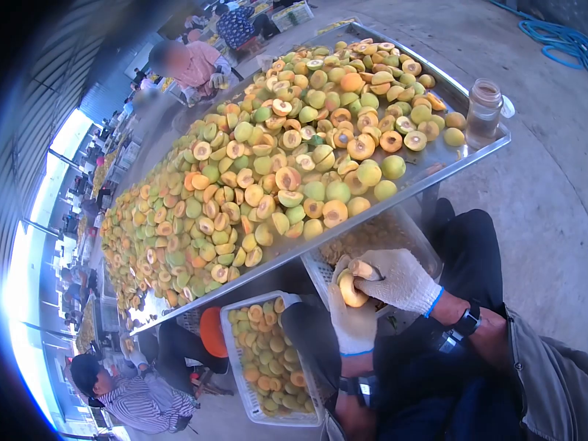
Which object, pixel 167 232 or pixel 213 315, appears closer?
pixel 167 232

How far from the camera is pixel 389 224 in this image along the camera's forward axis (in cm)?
85.5

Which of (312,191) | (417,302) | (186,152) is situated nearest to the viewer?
(417,302)

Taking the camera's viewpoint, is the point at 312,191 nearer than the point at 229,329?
Yes

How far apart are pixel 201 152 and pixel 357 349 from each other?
728 millimetres

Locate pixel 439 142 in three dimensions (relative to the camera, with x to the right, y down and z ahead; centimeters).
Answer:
(39.9, -22.9, 51.6)

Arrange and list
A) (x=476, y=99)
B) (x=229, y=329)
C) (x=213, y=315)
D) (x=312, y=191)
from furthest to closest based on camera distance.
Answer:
1. (x=213, y=315)
2. (x=229, y=329)
3. (x=312, y=191)
4. (x=476, y=99)

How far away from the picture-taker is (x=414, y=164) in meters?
0.531

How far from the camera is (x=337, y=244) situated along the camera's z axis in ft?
3.119

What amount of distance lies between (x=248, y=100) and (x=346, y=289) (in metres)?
0.725

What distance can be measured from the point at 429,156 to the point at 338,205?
288 mm

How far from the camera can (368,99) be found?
0.628 m

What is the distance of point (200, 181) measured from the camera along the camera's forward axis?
0.697 m

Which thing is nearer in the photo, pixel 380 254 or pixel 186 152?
pixel 380 254

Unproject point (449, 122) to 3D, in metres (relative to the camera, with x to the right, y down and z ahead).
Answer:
(0.426, -0.290, 0.487)

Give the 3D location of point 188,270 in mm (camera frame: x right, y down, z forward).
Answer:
(-410, 184, 785)

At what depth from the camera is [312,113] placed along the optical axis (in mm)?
687

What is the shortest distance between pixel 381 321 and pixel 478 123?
80.3 centimetres

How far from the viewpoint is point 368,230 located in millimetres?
883

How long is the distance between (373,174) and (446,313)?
358mm

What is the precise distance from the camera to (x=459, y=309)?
0.255 meters

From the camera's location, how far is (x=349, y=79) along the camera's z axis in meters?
0.641

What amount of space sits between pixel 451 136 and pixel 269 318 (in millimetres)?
855
